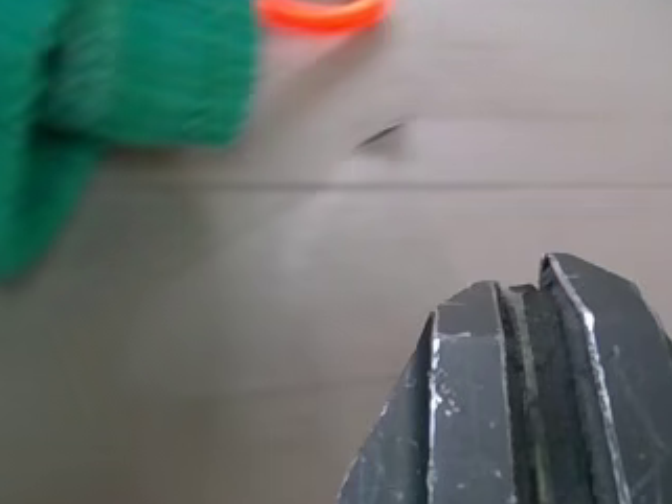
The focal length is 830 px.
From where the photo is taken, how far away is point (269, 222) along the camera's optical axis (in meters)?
0.13

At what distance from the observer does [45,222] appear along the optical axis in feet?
0.37

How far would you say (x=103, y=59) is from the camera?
0.11 metres

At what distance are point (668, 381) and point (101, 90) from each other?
0.267 feet

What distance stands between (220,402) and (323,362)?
0.049 ft

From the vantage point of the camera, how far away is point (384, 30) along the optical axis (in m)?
0.17

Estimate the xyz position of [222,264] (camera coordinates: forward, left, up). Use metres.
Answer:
(0.120, 0.015, -0.002)

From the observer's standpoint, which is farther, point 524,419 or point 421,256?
point 421,256

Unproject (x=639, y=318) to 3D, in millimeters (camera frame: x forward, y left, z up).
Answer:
(71, -27, -6)

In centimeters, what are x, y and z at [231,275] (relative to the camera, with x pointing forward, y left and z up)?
(11.9, 1.4, -0.3)

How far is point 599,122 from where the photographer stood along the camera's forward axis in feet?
0.52

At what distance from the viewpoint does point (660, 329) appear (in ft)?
0.23

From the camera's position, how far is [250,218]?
12.7cm

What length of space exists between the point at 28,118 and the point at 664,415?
8.5 centimetres

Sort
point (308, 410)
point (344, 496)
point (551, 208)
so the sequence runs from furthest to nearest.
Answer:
1. point (551, 208)
2. point (308, 410)
3. point (344, 496)

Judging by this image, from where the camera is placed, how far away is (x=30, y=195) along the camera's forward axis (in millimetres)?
114

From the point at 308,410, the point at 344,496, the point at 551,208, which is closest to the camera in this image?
the point at 344,496

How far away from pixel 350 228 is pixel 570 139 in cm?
5.2

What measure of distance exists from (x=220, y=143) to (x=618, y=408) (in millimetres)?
83

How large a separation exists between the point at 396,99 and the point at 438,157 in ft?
0.05

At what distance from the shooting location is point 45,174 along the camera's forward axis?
0.12 metres

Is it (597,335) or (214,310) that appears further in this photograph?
(214,310)
